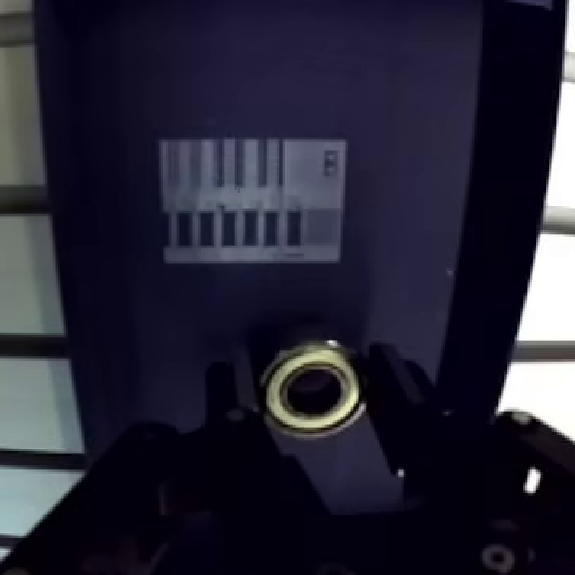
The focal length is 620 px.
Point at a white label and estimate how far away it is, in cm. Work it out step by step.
Pixel: (252, 190)
Endpoints: (161, 200), (343, 200)
Size in the image = 343 - 161 = 182 px
True size ~ 5.0 cm
Distance = focal length * true size / size in the image = 620 * 5.0 / 182 = 17.0 cm
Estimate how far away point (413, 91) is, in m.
0.152
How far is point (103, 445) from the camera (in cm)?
18.7
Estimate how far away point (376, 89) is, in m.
0.152
